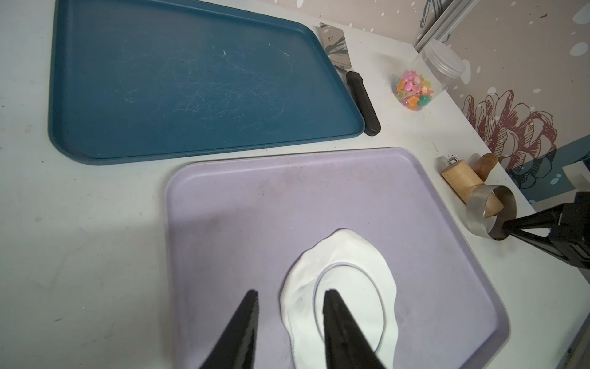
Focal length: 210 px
Operator: Taking the top-left corner as the origin, which would have the minimum y pixel coordinate, the dumpling wrapper near column 358, row 300 or the wooden roller near column 460, row 181?
A) the dumpling wrapper
B) the wooden roller
Robot: B
Operator: When shrinking the frame from the right edge only, which survives the crop longest, the wooden roller near column 460, row 181 or the dumpling wrapper near column 358, row 300?
A) the wooden roller
B) the dumpling wrapper
Robot: B
Operator: If pixel rows were numbered from the bottom of the photo upward, which of the wooden roller near column 460, row 181 or the dumpling wrapper near column 358, row 300 would sit on a lower-numbered row?
A) the dumpling wrapper
B) the wooden roller
Robot: A
Operator: Suppose the image is rotated so its right edge becomes the top edge. Would the dumpling wrapper near column 358, row 300 be above or below the wooden roller near column 460, row 181?
A) below
B) above
Robot: A
Operator: To make 'the wooden roller near column 460, row 181 is ___ the camera than the dumpling wrapper near column 358, row 300' true, which would you put in the blank, farther from or closer to?
A) farther from
B) closer to
Robot: A
